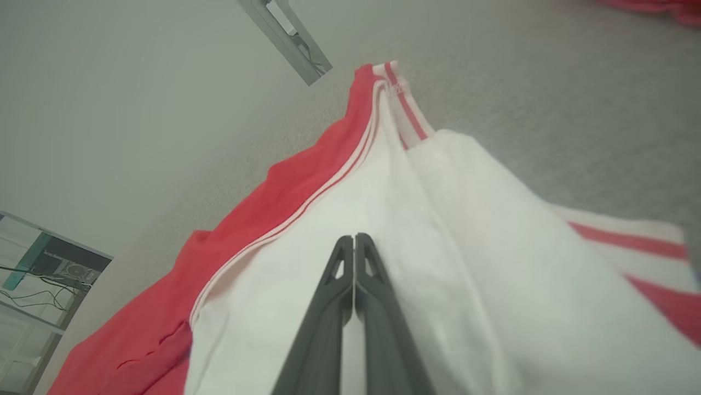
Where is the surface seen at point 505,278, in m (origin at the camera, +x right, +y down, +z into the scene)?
(0.048, 0.018, 0.081)

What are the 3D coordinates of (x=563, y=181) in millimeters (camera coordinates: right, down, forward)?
(76, -13, 93)

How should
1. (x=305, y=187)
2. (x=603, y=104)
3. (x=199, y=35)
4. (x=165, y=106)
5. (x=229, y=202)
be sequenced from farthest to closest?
1. (x=165, y=106)
2. (x=199, y=35)
3. (x=229, y=202)
4. (x=305, y=187)
5. (x=603, y=104)

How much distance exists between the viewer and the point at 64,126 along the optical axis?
2.111 feet

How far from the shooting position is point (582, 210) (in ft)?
0.279

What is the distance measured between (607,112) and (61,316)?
97.70 inches

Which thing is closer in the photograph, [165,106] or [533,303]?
[533,303]

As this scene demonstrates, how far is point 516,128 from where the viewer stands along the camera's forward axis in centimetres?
11.4

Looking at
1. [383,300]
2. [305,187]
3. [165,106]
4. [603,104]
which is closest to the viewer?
[383,300]

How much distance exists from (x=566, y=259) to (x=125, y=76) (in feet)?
2.746

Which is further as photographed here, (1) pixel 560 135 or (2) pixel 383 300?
(1) pixel 560 135

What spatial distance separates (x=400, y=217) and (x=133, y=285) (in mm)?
353

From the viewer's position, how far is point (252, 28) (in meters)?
0.561

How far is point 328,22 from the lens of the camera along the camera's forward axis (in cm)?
57.1

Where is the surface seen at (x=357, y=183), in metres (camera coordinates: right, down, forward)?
(0.004, -0.017, 0.132)

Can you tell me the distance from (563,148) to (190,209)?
35.6cm

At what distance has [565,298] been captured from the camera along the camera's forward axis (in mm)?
74

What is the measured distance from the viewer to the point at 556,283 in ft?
0.245

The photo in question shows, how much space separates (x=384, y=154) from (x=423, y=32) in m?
0.154

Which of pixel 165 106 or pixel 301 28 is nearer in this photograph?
pixel 301 28

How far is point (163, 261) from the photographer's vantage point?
0.286m

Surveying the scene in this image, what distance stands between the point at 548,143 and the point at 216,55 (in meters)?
0.693

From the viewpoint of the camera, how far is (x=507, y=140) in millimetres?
114
